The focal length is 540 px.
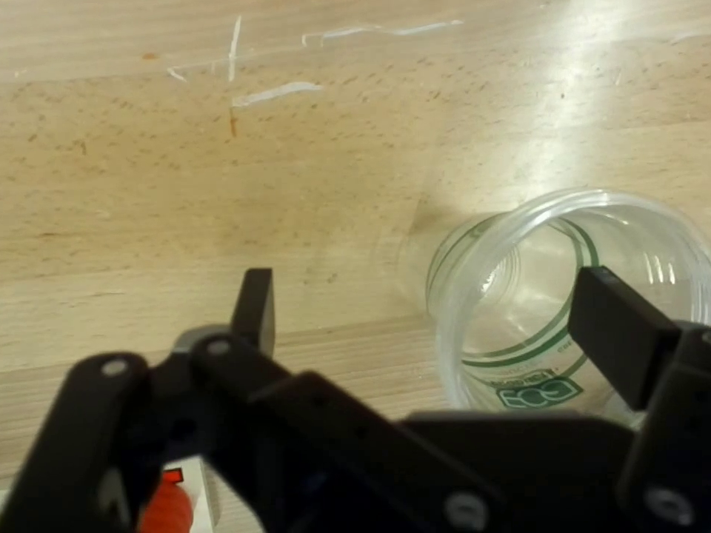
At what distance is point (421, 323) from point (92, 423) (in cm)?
22.5

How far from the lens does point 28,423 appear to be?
0.264 meters

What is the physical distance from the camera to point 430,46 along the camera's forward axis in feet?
0.860

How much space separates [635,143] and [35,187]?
300 millimetres

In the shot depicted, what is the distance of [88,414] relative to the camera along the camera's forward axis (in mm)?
87

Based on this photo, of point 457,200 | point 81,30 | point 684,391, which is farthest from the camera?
point 457,200

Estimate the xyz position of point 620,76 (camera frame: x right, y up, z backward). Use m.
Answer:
(0.135, 0.097, -0.284)

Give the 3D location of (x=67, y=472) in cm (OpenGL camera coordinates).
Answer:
(-4.1, -2.9, -7.6)

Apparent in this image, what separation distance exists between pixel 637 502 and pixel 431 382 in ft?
0.789

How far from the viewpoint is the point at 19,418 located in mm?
263

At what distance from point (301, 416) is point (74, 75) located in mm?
220

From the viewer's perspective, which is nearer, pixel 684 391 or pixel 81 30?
pixel 684 391

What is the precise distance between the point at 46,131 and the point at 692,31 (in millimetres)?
321

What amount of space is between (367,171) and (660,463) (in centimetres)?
21.0

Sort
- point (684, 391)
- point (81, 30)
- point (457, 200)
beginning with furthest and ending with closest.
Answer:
point (457, 200)
point (81, 30)
point (684, 391)

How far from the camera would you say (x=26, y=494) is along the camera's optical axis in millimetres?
73

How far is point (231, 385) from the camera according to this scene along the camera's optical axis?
9.6 cm

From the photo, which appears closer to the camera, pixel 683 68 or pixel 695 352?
pixel 695 352

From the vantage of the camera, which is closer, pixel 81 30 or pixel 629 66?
pixel 81 30

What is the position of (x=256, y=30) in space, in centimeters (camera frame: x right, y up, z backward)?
(-4.5, 10.7, -24.6)

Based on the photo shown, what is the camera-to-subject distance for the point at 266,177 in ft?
0.853

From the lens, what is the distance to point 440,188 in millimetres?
278

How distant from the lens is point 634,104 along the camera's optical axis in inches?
11.39
